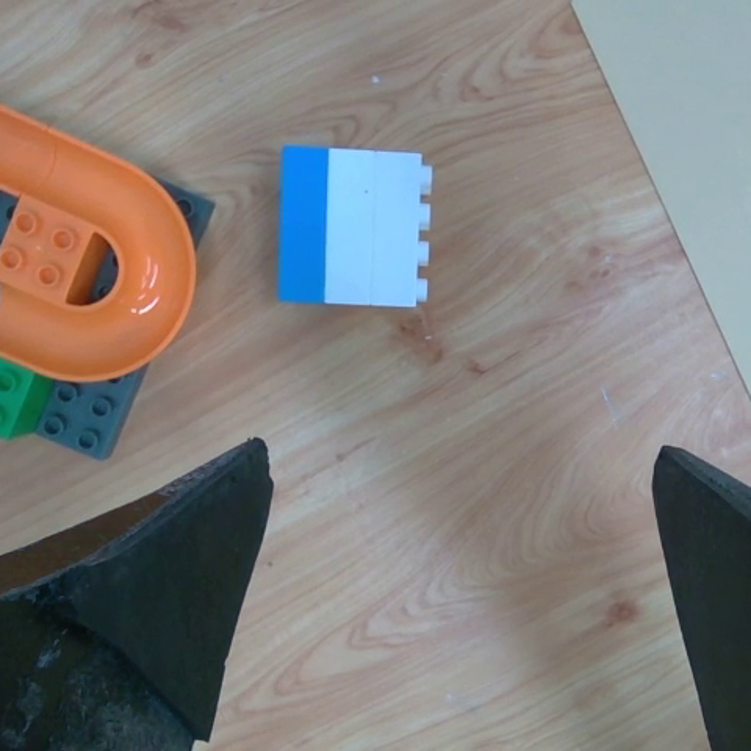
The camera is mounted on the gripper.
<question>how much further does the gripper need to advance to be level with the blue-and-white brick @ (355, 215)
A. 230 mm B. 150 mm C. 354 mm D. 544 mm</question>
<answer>B. 150 mm</answer>
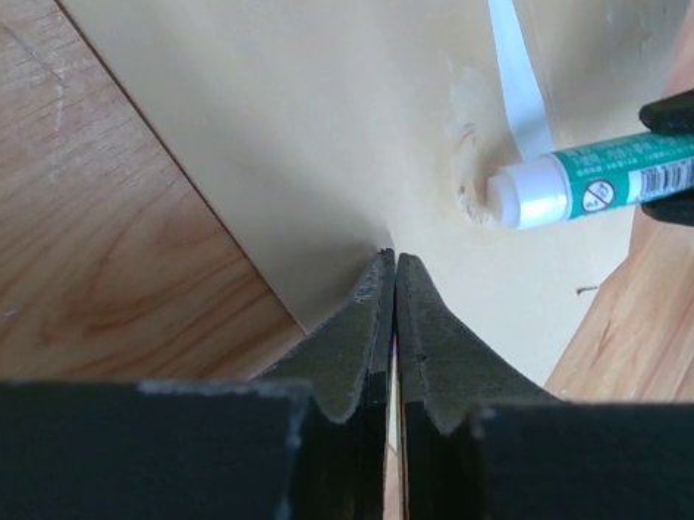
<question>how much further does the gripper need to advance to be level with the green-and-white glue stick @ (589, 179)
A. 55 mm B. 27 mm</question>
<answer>B. 27 mm</answer>
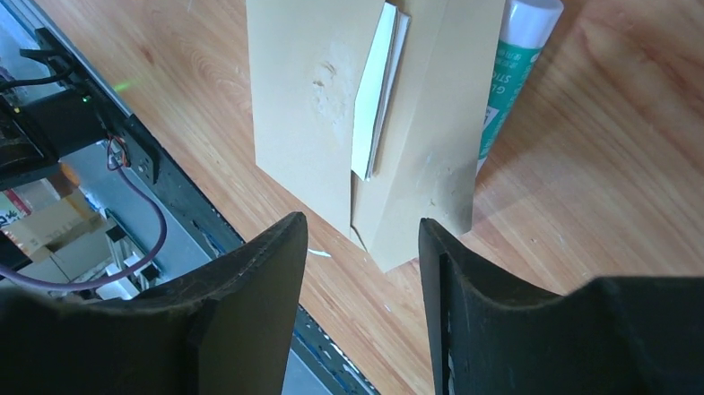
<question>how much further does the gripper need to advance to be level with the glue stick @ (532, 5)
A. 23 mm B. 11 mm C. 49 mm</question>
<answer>A. 23 mm</answer>
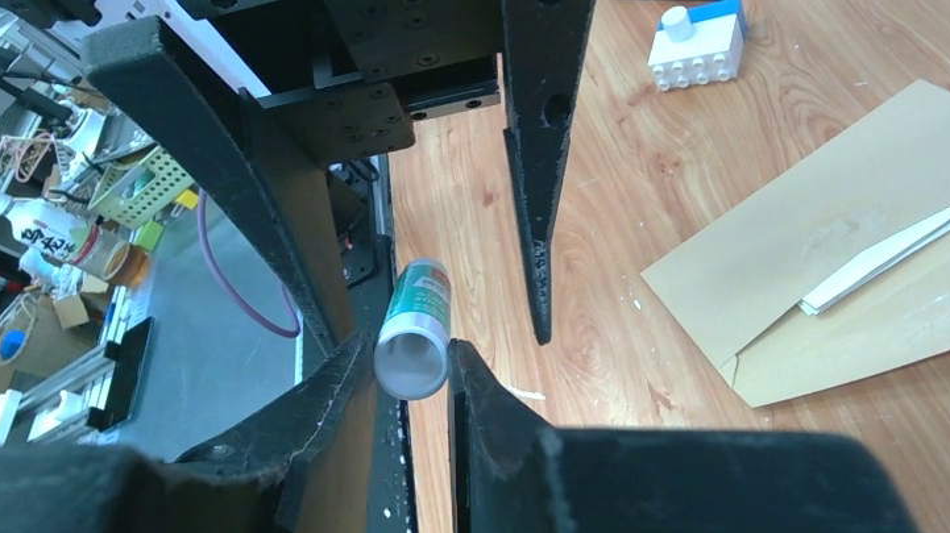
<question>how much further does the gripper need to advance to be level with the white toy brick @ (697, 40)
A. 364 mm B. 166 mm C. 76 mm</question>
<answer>A. 364 mm</answer>
